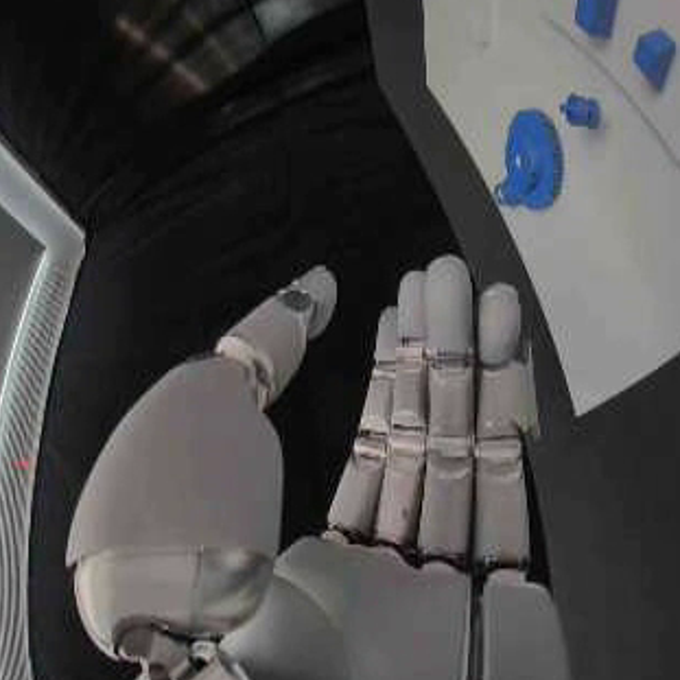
Input: Depth check: which is nearer the camera, the surface at (x=499, y=119) or the gear at (x=532, y=151)?
[A] the gear at (x=532, y=151)
[B] the surface at (x=499, y=119)
Output: A
Input: What's the distance from my viewpoint to the surface at (x=503, y=208)?
[A] 15 cm
[B] 9 cm
[C] 24 cm
[D] 6 cm
Output: C
Input: How far is the surface at (x=254, y=57) away from the gear at (x=532, y=151)?
[A] 258 cm
[B] 133 cm
Output: B
Input: Is the surface at (x=125, y=206) or is the surface at (x=552, y=353) the farther one from the camera?
[A] the surface at (x=552, y=353)
[B] the surface at (x=125, y=206)
Output: B
Input: Let me know the depth of the surface at (x=60, y=193).
[A] 42 cm
[B] 108 cm
[C] 67 cm
Output: B
Input: What's the z-distance of the surface at (x=103, y=274) from the camera?
[A] 57 cm
[B] 81 cm
[C] 114 cm
Output: C
Input: What's the z-distance of the surface at (x=254, y=57) from the camera?
[A] 104 cm
[B] 198 cm
Output: A
Input: How far is it from the surface at (x=125, y=206) over to the surface at (x=499, y=119)?
[A] 176 cm
[B] 85 cm
Output: A
